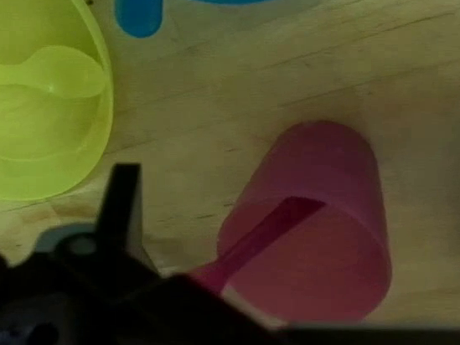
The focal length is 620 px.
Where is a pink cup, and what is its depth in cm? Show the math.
Pixel: (304, 263)
Edge pixels: (270, 314), (370, 150)
Size in pixels = sqrt((370 - 270)**2 + (314 - 150)**2) = 192 px
Actual size ~ 9.5 cm
Depth = focal length * actual size / size in pixels = 620 * 9.5 / 192 = 30.7 cm
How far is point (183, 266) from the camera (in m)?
0.413
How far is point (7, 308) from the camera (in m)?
0.105
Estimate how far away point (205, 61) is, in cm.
32.9
